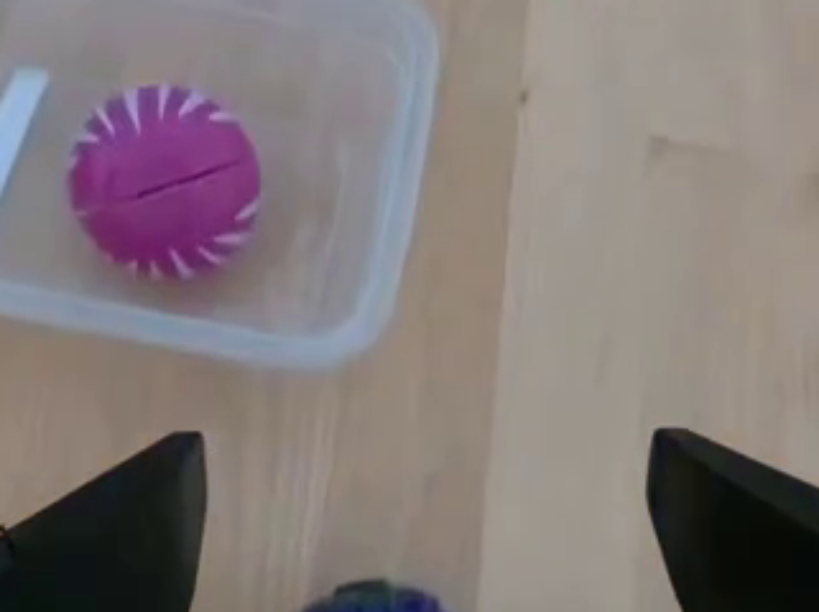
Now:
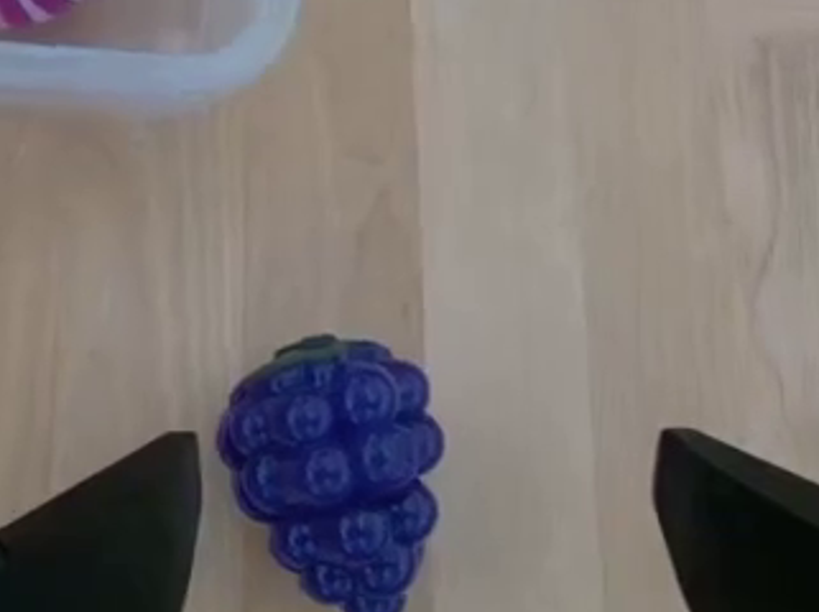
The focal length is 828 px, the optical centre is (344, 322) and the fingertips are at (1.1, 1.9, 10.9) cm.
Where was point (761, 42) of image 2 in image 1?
out of view
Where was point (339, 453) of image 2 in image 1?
out of view
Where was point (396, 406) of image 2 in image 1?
out of view
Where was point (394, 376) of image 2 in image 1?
out of view
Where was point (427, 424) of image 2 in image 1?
out of view
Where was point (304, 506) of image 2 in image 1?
out of view
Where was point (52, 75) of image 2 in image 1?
[186, 342]
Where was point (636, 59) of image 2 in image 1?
[708, 350]
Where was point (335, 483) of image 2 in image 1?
out of view
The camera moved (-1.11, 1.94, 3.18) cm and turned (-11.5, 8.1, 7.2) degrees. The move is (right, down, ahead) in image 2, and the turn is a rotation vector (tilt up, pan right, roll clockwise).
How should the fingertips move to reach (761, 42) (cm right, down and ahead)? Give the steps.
Match in image 1: out of view, so can't triangulate
Estimated depth ≈ 25.7 cm
Right of the camera ≈ 13.1 cm
Down from the camera ≈ -8.8 cm
From the fingertips = (right, down, depth) - fingertips = (13.1, -8.8, 25.7) - (1.1, 1.9, 10.9) = (12.0, -10.7, 14.8) cm
Between the fingers? no
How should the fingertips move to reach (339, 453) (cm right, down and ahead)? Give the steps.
Match in image 1: out of view, so can't triangulate
Estimated depth ≈ 16.6 cm
Right of the camera = (x - centre x) * depth / focal length = (339 - 344) * 16.6 / 828 = -0.1 cm
Down from the camera = (y - centre y) * depth / focal length = (453 - 322) * 16.6 / 828 = 2.6 cm
From the fingertips = (right, down, depth) - fingertips = (-0.1, 2.6, 16.6) - (1.1, 1.9, 10.9) = (-1.2, 0.7, 5.7) cm
Between the fingers? no
